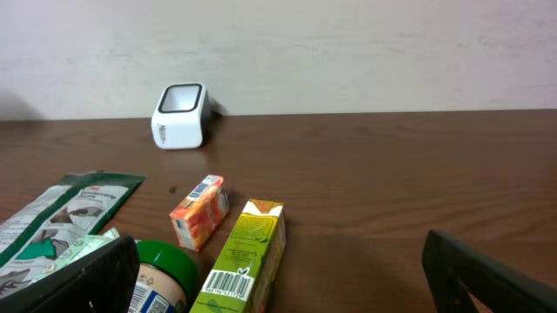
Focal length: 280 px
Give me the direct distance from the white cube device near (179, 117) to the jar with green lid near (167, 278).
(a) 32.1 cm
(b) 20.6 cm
(a)

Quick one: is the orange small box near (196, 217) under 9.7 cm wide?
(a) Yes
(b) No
(a)

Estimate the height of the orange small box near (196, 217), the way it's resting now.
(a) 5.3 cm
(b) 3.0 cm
(a)

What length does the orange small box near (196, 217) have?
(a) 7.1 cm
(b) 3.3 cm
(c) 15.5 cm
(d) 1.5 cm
(a)

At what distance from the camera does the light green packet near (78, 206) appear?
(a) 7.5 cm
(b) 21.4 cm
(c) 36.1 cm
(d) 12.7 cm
(c)

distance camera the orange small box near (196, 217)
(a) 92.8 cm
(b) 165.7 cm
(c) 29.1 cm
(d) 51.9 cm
(c)

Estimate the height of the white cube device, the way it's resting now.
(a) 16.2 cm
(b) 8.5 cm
(b)

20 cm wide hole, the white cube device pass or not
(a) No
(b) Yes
(b)

